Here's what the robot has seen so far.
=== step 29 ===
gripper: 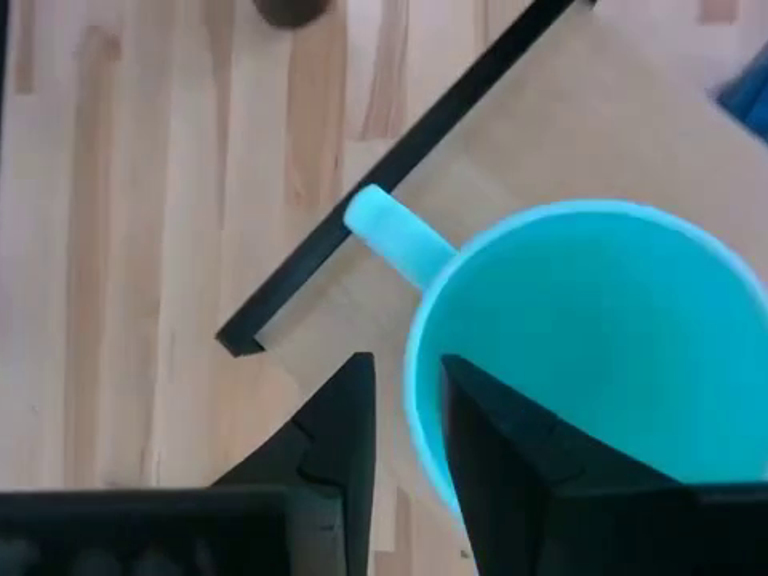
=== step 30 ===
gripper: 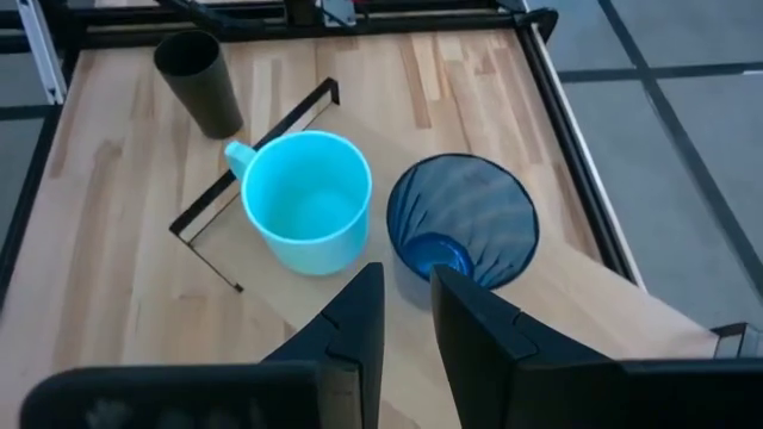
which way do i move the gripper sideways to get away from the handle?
Right.
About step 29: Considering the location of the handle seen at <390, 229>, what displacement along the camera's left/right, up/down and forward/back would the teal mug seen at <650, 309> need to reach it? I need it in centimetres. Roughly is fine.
Left: 7 cm, up: 2 cm, back: 1 cm.
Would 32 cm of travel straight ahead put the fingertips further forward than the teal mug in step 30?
Yes.
